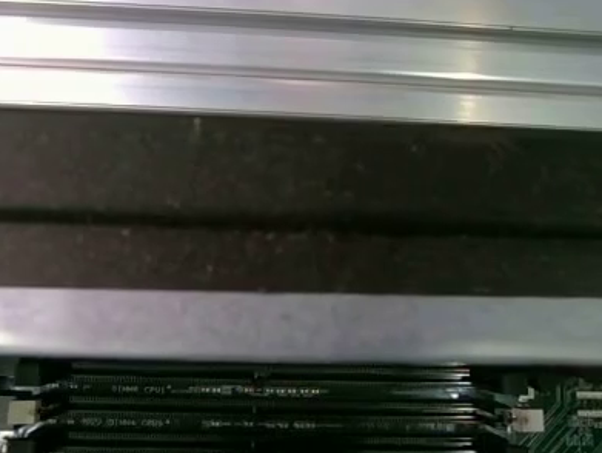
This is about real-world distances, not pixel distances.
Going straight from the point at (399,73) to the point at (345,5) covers 3.4 cm.
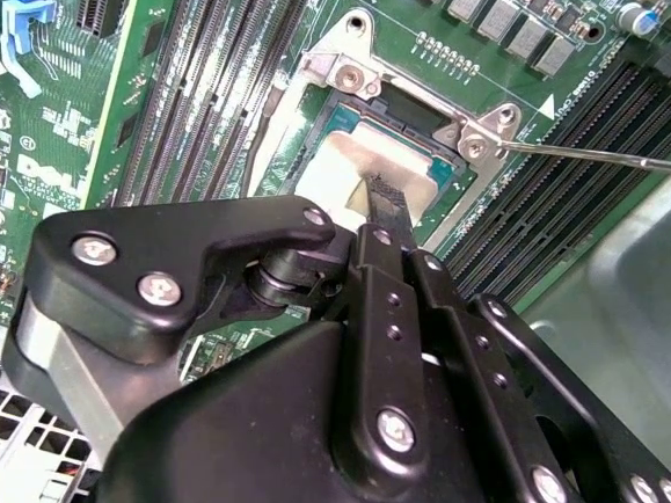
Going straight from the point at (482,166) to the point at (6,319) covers 21.8 cm.
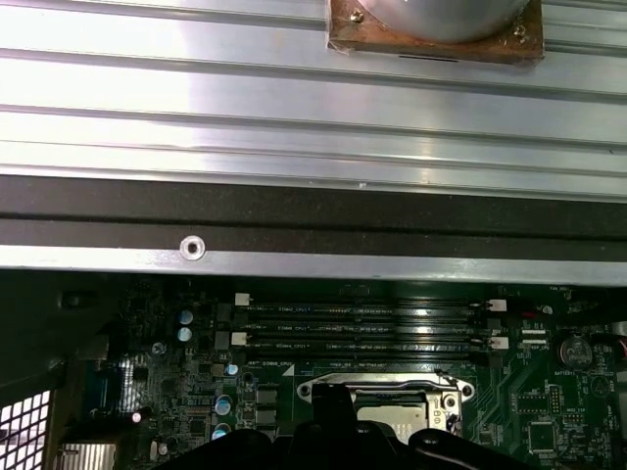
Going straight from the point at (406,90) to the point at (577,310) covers 18.4 cm.
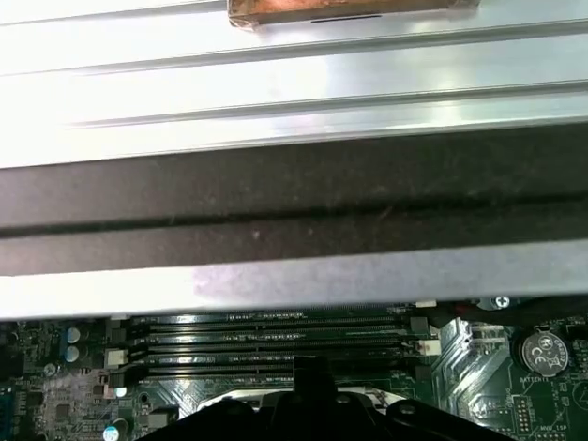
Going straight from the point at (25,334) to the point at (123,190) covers 20.7 cm.
